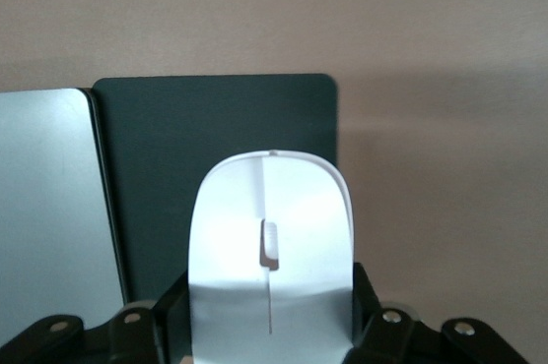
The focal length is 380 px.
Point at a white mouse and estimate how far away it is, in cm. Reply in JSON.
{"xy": [271, 235], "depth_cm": 12.7}
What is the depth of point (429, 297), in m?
0.275
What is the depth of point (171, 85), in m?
0.249
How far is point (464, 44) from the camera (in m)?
0.242
